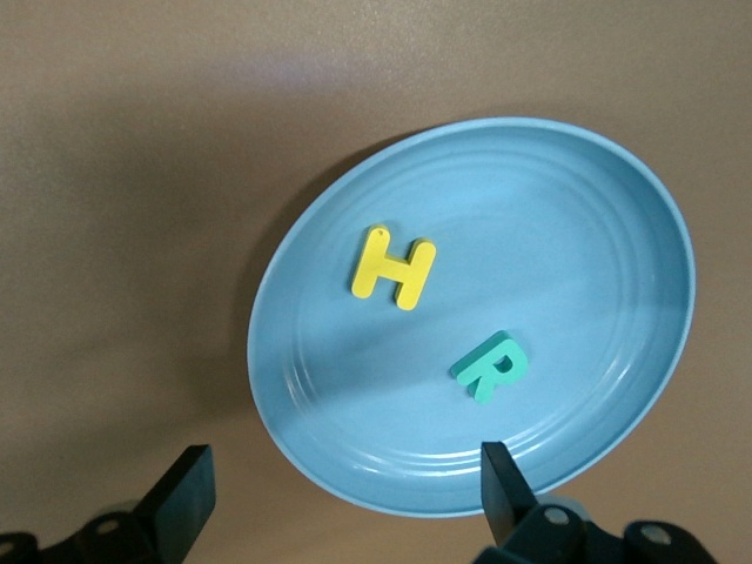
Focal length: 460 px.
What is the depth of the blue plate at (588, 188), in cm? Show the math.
Actual size ≈ 19.2 cm
Edge pixels: (250, 383), (692, 249)
Size in pixels = √((692 - 250)² + (383 - 249)²) = 462 px
Depth = focal length × actual size / size in pixels = 460 × 19.2 / 462 = 19.1 cm
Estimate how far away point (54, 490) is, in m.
0.22
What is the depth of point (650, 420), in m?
0.26
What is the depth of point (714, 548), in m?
0.33
